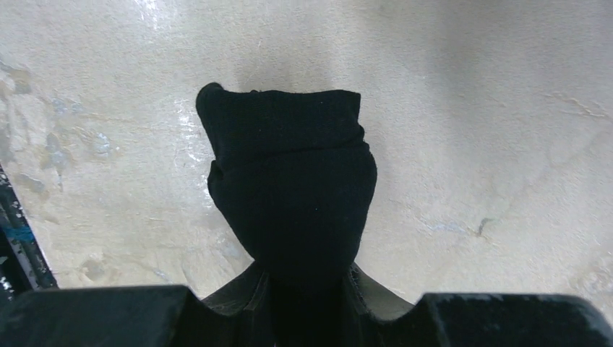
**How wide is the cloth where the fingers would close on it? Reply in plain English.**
The cloth is approximately 5.8 cm in width.

